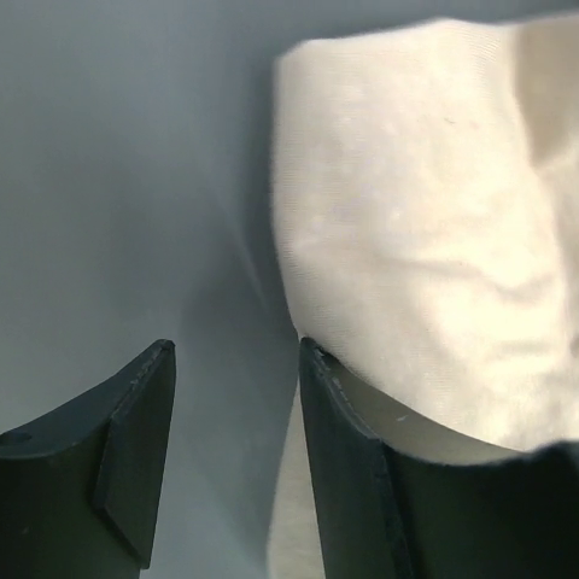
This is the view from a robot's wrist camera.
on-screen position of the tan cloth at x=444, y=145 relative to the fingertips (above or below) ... Above
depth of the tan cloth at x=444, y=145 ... 132 millimetres
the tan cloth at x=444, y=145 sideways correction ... Right by 59 millimetres
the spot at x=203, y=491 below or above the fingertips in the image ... Below
